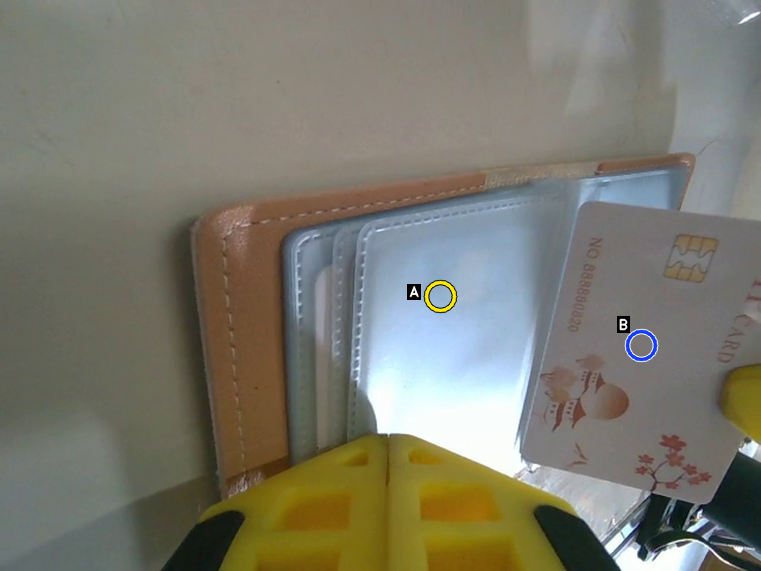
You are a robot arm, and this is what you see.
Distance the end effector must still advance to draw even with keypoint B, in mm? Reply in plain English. 29 millimetres ahead.
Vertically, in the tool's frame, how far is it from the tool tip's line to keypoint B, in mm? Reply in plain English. Target offset 8 millimetres up.
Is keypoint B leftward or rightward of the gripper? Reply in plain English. Right, that's it.
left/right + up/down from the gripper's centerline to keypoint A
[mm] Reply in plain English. Move 10 millimetres to the right and 30 millimetres up.
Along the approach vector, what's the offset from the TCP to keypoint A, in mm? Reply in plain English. Roughly 12 millimetres.
